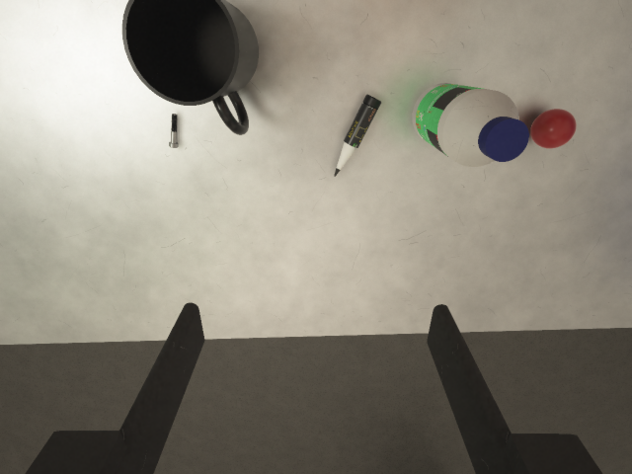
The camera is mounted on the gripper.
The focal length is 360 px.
- distance from the marker at (357,129) to the mug at (193,52) (mm): 182
- the bottle at (470,123) z distance from camera (mm): 271
- the bolt at (174,131) to the ball at (553,128) straight line (mm): 391
- depth at the marker at (357,129) (mm): 374
- the mug at (193,52) z distance from camera (mm): 354
- the bottle at (470,123) to point (37,34) straight line (mm): 415
- the bolt at (174,131) camera range (mm): 384
- true distance point (149,53) to point (594,317) (mm): 632
